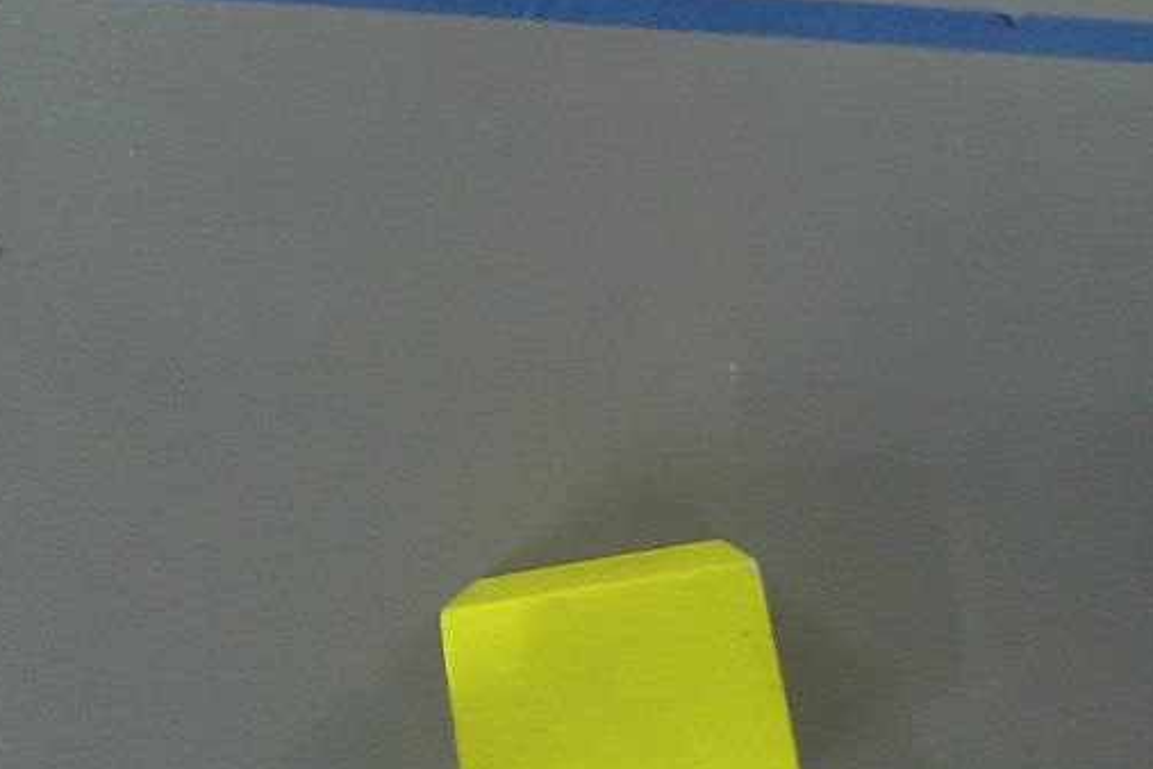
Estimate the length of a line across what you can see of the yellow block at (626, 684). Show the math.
Real size ≈ 5.0 cm
Edges: (451, 710), (778, 663)
Size in the image = √((778 − 451)² + (710 − 663)²) = 330 px
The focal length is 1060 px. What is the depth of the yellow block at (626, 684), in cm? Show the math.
Depth = focal length × real size ÷ size in the image = 1060 × 5.0 ÷ 330 = 16.1 cm
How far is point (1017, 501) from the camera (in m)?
0.216
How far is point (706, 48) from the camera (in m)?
0.238
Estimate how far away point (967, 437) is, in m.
0.219
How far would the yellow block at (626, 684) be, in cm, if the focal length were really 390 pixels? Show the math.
Depth = focal length × real size ÷ size in the image = 390 × 5.0 ÷ 330 = 5.9 cm
